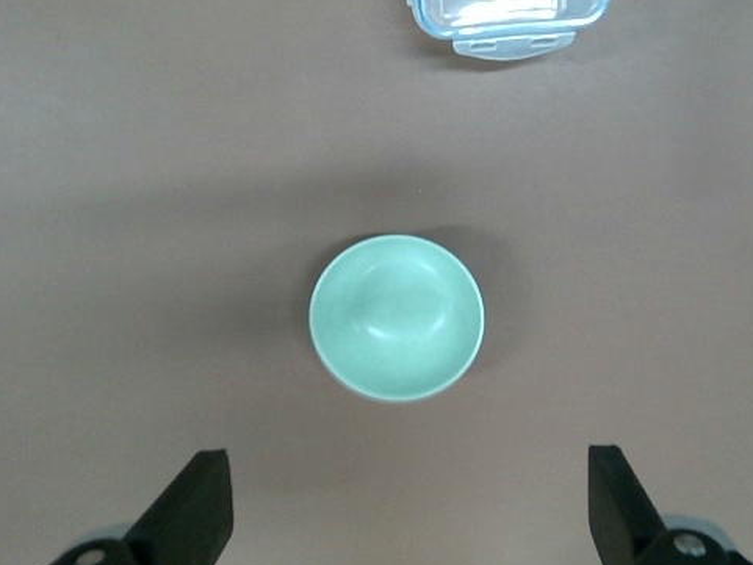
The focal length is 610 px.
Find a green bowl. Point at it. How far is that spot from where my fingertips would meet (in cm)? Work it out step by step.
Where the fingertips would meet: at (410, 457), depth ≈ 16.4 cm
Green bowl: at (395, 316), depth ≈ 51.0 cm
Ahead = object depth - fingertip depth = 51.0 - 16.4 = 34.6 cm
Right of the fingertips ≈ -3.5 cm
Down from the fingertips ≈ 0.7 cm
Total distance = sqrt(ahead^2 + right^2 + down^2) = sqrt(34.6^2 + (-3.5)^2 + 0.7^2) = 34.8 cm
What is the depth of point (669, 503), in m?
0.553
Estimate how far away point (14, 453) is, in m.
0.536
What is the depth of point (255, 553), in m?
0.560
